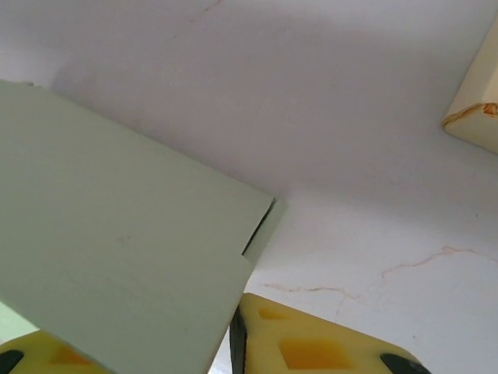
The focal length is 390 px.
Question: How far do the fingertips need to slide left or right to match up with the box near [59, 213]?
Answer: For the box near [59, 213]: 1.5 inches left.

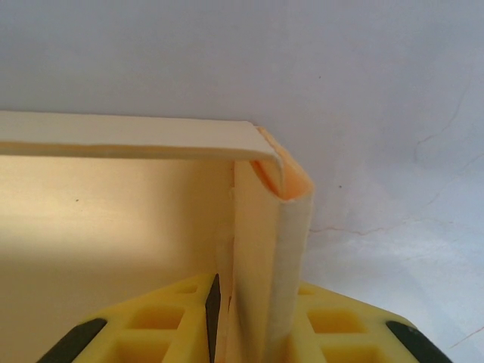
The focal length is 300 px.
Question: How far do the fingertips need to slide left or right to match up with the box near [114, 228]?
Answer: For the box near [114, 228]: 1.6 inches left.

